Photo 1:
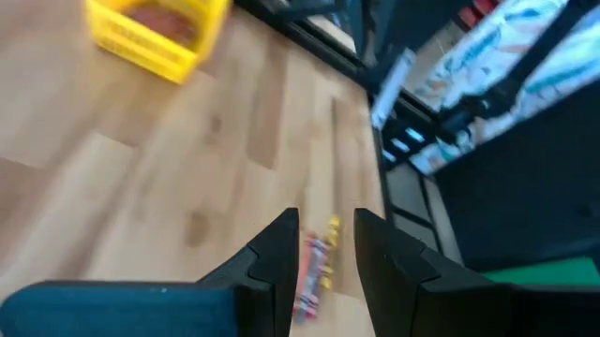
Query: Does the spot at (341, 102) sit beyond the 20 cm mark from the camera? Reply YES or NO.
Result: YES
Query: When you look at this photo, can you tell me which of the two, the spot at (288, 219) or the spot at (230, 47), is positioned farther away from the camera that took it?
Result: The spot at (230, 47), by depth.
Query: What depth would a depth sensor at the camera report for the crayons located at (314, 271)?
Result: Close to 31.3 cm.
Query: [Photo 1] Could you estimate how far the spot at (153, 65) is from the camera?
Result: Roughly 31.6 cm from the viewpoint.
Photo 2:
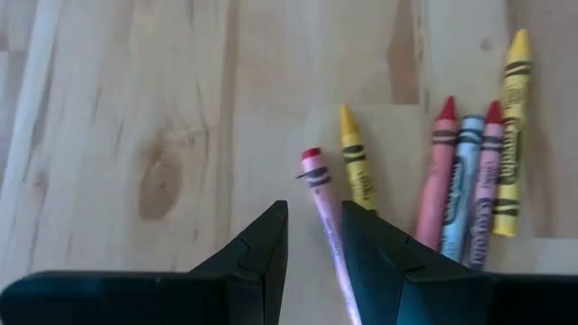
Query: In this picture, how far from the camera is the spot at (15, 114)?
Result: The spot at (15, 114) sits about 12.5 cm away.
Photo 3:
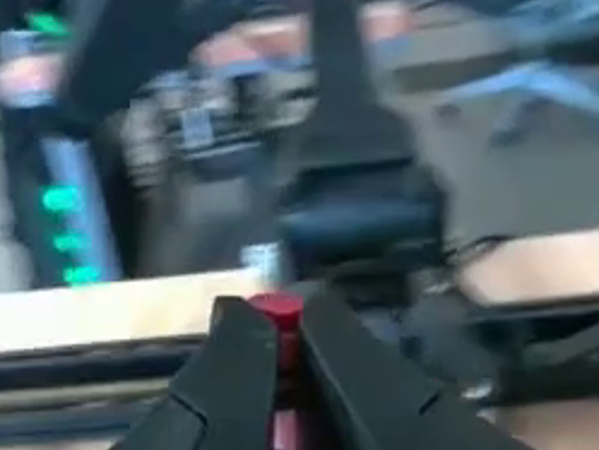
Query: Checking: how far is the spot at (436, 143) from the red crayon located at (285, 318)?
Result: It's about 307.6 cm.
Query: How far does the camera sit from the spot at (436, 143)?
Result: Around 311.0 cm.
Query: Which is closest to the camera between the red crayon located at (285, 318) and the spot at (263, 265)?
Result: The red crayon located at (285, 318) is nearer.
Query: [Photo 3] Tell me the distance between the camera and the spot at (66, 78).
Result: Approximately 18.9 cm.
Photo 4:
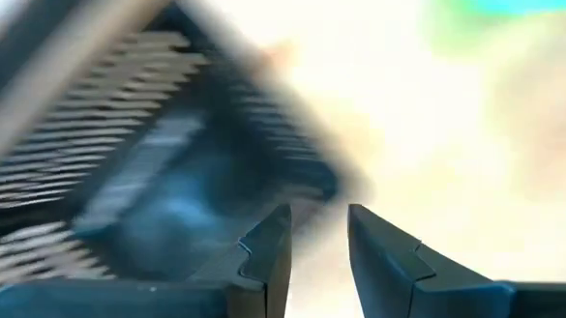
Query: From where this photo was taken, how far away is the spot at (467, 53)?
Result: It's roughly 18.4 cm from the lens.
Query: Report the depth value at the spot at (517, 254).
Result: 19.9 cm or so.
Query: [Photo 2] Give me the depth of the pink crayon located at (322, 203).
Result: It's about 11.8 cm away.
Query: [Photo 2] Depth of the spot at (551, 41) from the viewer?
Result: I'd say 13.5 cm.
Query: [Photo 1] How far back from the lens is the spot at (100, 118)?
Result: Approximately 27.1 cm.
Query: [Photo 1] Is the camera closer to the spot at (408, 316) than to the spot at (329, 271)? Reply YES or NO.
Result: YES
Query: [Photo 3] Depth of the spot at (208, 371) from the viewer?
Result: Looks like 7.9 cm.
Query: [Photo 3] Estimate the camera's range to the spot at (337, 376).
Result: I'd say 8.0 cm.
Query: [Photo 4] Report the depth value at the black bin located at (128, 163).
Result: 17.3 cm.
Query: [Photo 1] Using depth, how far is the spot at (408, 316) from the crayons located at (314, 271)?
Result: Best guess: 25.9 cm.
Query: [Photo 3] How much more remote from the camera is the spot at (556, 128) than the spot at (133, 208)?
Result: 98.1 cm.
